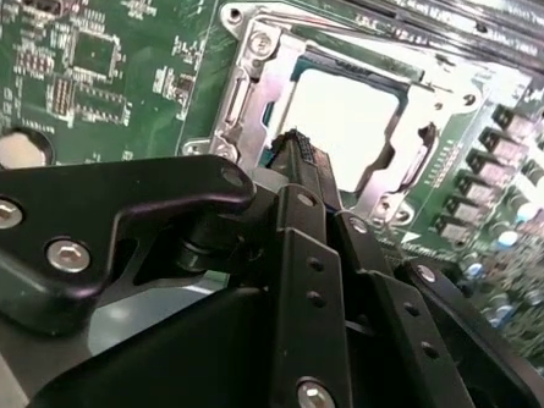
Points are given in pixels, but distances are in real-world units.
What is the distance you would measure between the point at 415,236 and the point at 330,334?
0.153 metres

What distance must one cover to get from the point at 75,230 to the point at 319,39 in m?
0.124

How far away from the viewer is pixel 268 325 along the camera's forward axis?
0.079 m

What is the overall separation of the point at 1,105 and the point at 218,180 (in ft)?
0.419

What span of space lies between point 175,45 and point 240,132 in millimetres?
41

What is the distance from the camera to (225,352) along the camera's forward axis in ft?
0.247

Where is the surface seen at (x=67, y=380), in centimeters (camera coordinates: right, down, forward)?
(-2.6, 2.2, 6.1)

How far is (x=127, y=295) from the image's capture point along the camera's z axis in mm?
101

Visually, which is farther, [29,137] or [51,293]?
[29,137]

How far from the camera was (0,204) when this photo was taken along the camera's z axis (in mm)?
75

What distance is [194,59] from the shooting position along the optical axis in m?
0.180

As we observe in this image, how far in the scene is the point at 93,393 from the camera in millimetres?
60

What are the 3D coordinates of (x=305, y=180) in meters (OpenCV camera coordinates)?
(0.010, -0.007, 0.145)

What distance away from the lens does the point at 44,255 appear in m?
0.070

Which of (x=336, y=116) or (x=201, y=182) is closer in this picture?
(x=201, y=182)

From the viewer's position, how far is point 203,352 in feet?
0.240

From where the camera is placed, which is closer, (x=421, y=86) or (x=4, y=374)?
(x=4, y=374)

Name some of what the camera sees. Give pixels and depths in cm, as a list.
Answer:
- cpu (350, 109): 18.0 cm
